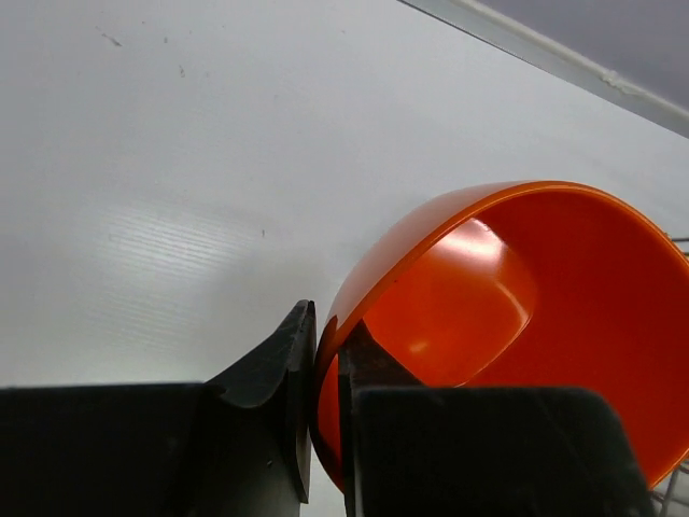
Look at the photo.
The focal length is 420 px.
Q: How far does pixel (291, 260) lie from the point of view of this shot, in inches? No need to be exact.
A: about 14 in
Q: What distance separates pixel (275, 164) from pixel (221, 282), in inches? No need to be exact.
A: about 4 in
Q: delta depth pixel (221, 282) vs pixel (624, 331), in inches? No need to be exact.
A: about 7 in
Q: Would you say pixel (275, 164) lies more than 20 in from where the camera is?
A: no
